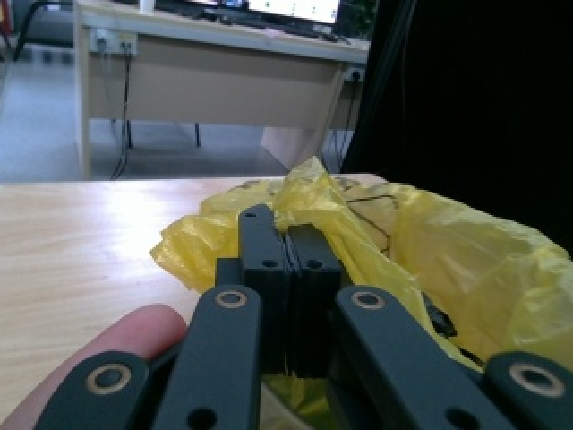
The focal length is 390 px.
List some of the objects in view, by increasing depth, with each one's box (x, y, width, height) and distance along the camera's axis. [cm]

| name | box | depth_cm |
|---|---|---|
| white desk | [75, 0, 294, 177] | 157.1 |
| black keyboard | [233, 18, 86, 20] | 174.5 |

